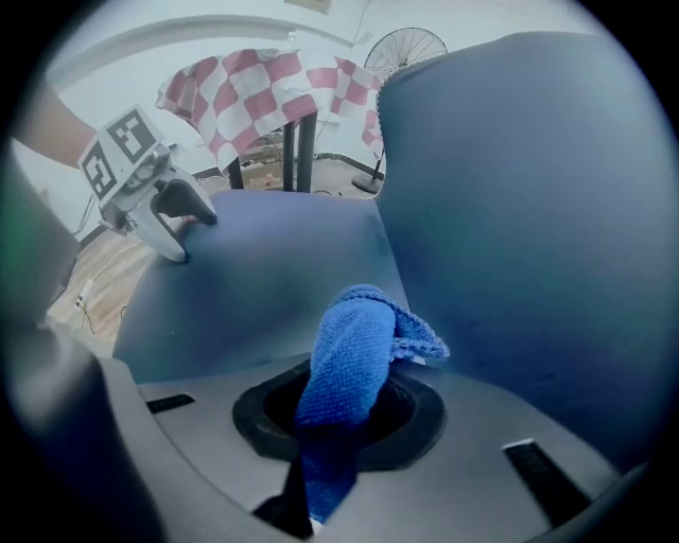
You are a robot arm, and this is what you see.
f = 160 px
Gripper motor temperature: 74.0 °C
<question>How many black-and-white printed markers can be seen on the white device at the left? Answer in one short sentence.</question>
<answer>There are two markers.</answer>
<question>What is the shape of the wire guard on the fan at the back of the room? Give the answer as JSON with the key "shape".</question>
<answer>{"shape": "round"}</answer>
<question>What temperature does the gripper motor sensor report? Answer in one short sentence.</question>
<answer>The gripper motor temperature is 74.0 °C.</answer>
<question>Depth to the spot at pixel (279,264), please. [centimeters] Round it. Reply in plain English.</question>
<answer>19 cm from the camera.</answer>
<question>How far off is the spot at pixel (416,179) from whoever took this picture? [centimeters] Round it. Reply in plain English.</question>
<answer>Somewhere near 18 cm.</answer>
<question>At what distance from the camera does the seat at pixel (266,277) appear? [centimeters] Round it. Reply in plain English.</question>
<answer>The seat at pixel (266,277) sits about 18 cm away.</answer>
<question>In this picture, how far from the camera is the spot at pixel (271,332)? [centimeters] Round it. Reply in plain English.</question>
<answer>Maybe 14 cm.</answer>
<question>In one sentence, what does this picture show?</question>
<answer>A fisheye view shows a gripper with a blue cloth in front of a blue-grey chair, with a second gripper on the left and a red-and-white checked cloth and a fan in the background.</answer>
